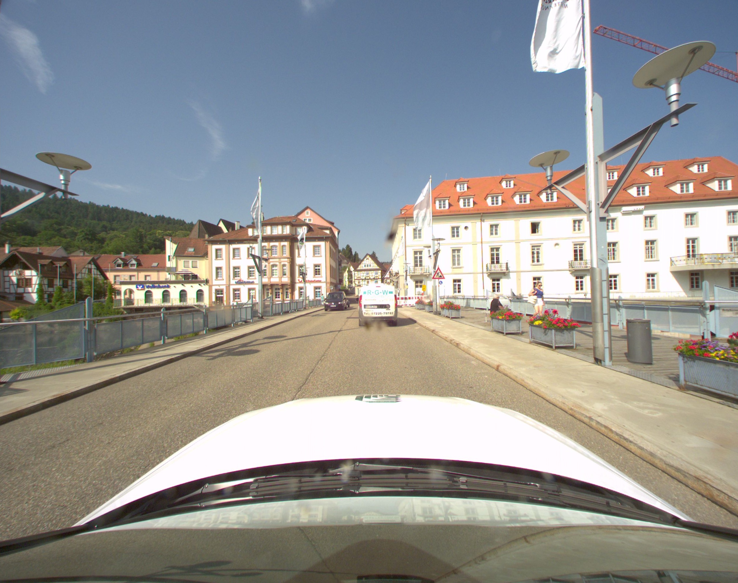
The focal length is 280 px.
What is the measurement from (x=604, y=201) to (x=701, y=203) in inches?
1580

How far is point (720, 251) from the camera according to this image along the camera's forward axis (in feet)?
94.4

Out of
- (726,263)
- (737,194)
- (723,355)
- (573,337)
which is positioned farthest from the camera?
(737,194)

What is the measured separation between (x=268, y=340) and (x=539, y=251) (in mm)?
36399

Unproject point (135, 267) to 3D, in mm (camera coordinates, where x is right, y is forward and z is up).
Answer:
(-59724, 69164, 5612)

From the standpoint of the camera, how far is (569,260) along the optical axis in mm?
31096

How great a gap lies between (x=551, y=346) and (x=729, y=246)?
40486 mm

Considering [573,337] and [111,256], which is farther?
[111,256]

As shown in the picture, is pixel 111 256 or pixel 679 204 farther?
pixel 111 256

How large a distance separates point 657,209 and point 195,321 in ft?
143

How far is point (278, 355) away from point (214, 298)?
43723 mm

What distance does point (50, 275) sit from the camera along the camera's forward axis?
47.2 metres

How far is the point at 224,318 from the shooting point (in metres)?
12.4

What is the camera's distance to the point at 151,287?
42886 mm

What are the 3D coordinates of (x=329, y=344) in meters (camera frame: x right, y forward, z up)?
(-1.32, 8.22, -1.59)

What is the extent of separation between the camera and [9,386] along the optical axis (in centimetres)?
462

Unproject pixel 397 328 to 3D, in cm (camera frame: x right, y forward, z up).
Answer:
(93, 1118, -156)

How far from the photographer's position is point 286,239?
42.7 m

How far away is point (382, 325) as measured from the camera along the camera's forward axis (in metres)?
12.7

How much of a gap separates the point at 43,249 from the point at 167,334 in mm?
74544

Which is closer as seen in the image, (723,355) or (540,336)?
(723,355)

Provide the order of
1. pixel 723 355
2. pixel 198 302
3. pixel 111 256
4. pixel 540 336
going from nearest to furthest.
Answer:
1. pixel 723 355
2. pixel 540 336
3. pixel 198 302
4. pixel 111 256

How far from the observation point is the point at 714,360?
3434mm
